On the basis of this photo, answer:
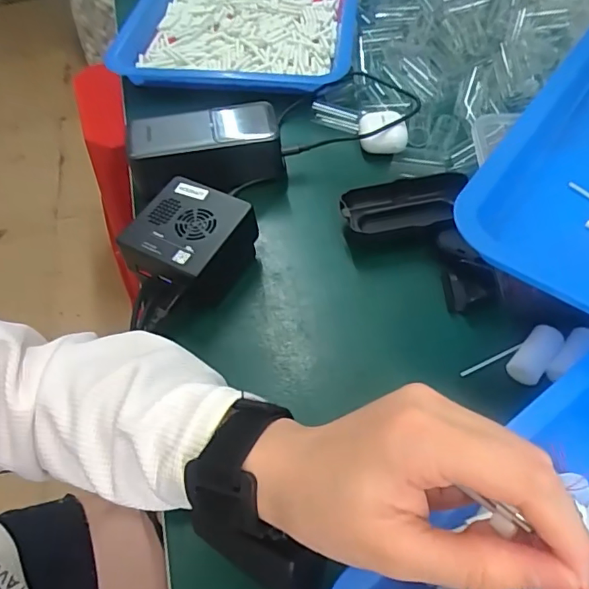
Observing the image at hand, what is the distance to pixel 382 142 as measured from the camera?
461mm

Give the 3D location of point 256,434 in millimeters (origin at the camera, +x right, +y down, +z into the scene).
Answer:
(-17, 63, 225)

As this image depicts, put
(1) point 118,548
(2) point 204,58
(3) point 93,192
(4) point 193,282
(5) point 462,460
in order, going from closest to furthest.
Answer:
1. (5) point 462,460
2. (4) point 193,282
3. (1) point 118,548
4. (2) point 204,58
5. (3) point 93,192

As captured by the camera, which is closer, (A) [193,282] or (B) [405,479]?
(B) [405,479]

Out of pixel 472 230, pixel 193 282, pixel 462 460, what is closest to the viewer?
pixel 462 460

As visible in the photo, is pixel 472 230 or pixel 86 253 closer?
pixel 472 230

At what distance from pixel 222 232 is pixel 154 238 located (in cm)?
4.8

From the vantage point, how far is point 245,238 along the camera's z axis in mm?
381

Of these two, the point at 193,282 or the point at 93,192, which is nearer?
the point at 193,282

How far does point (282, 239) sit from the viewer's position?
42.0cm

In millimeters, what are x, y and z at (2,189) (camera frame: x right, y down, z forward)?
(-875, -313, 1492)

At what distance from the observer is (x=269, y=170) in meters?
0.44

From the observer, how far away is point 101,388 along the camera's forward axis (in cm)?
27.7

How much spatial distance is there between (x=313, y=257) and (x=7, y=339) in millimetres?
224

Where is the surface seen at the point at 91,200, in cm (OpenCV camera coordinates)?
(-56.2, -26.1, 137.6)

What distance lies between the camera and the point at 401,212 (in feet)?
1.40

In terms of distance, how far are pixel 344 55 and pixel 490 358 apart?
1.282ft

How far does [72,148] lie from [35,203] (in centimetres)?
23.6

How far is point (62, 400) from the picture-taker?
28.1 centimetres

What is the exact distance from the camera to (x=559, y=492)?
0.503 feet

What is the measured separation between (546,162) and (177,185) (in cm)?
26.5

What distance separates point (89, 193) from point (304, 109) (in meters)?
1.07

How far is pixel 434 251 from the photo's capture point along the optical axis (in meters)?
0.39
